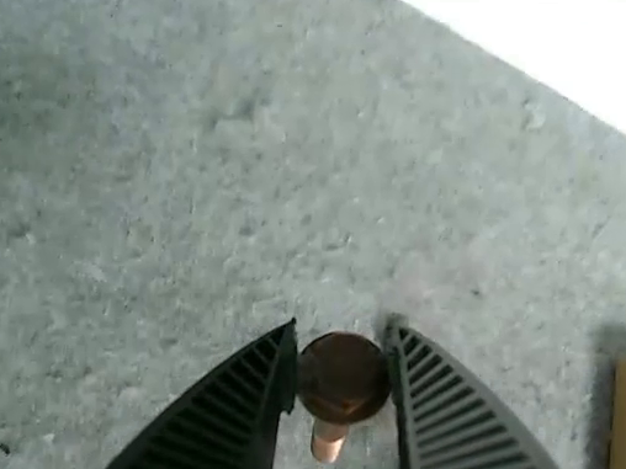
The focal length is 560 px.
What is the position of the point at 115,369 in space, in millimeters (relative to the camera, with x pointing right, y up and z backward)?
(-108, -74, -307)

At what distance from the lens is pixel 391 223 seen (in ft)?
1.24

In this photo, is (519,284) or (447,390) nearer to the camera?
(447,390)

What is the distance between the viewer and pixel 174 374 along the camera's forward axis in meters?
0.31

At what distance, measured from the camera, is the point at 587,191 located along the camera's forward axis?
42.7cm

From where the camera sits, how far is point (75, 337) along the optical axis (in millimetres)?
308

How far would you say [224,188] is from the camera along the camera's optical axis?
1.168ft

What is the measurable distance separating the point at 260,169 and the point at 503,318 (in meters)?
0.19

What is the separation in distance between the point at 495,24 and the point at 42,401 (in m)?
0.41

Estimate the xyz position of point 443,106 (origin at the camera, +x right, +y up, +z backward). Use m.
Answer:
(0.098, 0.096, -0.418)

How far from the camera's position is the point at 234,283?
338mm

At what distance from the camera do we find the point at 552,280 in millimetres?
393

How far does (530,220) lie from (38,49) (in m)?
0.35

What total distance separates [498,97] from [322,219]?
7.18 inches

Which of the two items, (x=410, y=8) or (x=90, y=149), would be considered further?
(x=410, y=8)

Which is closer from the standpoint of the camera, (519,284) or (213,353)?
(213,353)

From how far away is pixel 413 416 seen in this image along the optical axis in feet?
0.32
